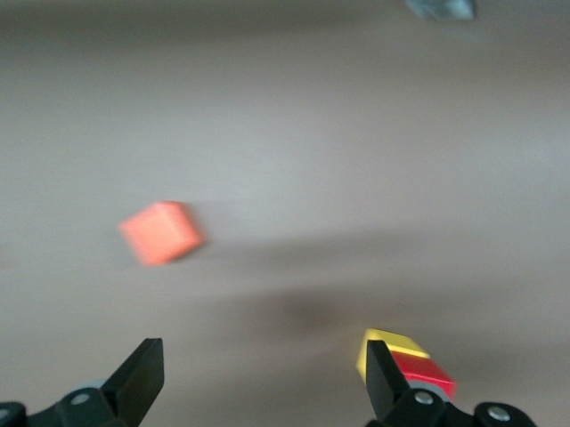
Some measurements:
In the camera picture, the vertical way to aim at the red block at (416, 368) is down.
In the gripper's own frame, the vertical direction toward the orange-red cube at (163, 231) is up.
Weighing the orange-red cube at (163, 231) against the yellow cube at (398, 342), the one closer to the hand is the orange-red cube.
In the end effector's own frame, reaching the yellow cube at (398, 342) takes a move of 13 cm right, 9 cm down and 20 cm forward.
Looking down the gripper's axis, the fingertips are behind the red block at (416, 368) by 15 cm.
